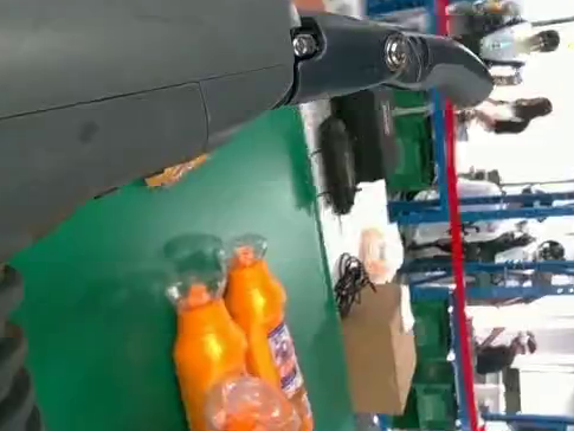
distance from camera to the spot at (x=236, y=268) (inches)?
The depth at the spot at (x=236, y=268) is 22.5 inches.
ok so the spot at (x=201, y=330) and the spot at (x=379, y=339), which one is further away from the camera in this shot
Between the spot at (x=201, y=330) and the spot at (x=379, y=339), the one lying at greater depth is the spot at (x=379, y=339).
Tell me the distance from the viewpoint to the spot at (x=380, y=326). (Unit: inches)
The depth at the spot at (x=380, y=326) is 37.1 inches.
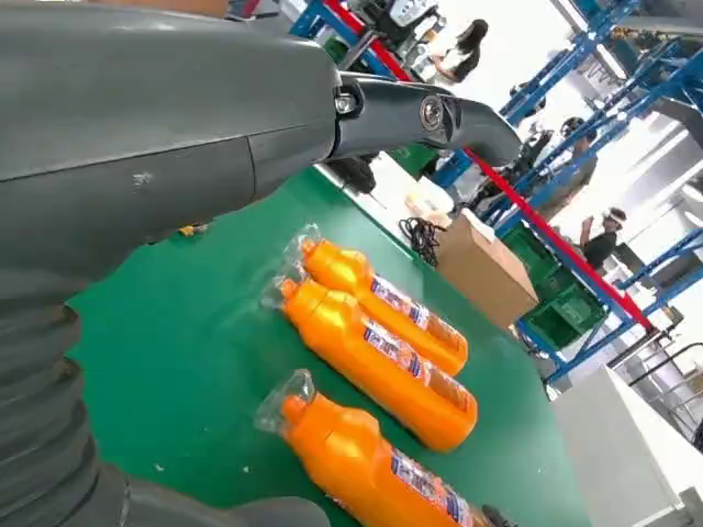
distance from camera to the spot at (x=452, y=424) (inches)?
The depth at the spot at (x=452, y=424) is 19.0 inches.
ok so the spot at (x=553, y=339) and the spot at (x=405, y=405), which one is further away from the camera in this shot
Between the spot at (x=553, y=339) and the spot at (x=405, y=405), the one lying at greater depth is the spot at (x=553, y=339).
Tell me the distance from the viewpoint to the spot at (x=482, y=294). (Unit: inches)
The depth at the spot at (x=482, y=294) is 37.1 inches.
